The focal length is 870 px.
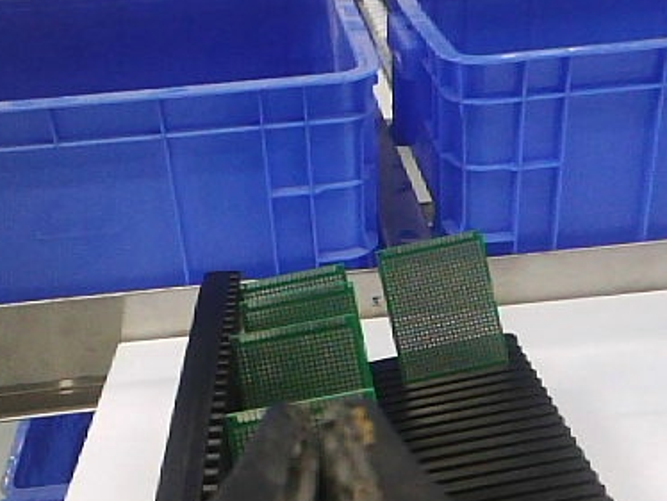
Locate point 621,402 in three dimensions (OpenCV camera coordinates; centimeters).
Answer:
(16.4, 8.6, 50.1)

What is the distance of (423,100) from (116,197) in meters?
0.249

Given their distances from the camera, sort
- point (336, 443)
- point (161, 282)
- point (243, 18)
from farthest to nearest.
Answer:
point (243, 18), point (161, 282), point (336, 443)

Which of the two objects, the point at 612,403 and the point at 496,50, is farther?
the point at 496,50

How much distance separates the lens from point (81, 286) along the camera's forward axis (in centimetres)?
61.4

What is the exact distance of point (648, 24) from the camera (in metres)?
0.870

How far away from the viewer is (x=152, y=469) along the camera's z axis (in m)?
0.465

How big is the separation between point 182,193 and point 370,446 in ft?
1.625

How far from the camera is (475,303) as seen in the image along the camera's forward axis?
479mm

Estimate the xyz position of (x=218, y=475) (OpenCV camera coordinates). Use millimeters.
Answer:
(-41, 81, 312)

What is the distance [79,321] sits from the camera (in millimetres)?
614

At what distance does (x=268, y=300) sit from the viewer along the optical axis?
0.447 m

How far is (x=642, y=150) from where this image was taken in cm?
60.6

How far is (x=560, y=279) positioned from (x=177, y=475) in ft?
1.296

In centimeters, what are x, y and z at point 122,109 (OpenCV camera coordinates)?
(-13.3, -8.9, 55.0)

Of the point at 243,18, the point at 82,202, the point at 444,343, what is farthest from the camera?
the point at 243,18

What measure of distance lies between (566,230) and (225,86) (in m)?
0.264

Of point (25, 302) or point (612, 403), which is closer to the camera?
point (612, 403)

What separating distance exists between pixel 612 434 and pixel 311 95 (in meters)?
0.270

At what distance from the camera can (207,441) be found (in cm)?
32.2

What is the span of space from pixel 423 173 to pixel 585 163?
0.186m

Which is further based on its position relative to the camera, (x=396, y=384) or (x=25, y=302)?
(x=25, y=302)

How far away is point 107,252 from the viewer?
60.3cm
